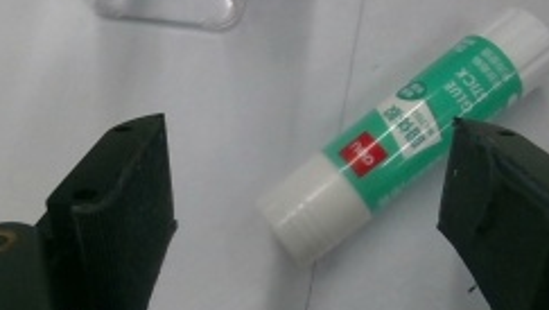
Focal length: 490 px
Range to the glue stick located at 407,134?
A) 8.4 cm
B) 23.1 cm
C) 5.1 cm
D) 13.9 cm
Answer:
D
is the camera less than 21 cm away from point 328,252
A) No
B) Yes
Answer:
B
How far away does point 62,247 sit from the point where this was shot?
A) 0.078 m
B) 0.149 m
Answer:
A
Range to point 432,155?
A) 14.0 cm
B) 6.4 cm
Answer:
A
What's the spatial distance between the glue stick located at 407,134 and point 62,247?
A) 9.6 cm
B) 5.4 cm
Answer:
A
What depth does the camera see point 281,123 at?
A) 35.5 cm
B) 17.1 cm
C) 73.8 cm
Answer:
B
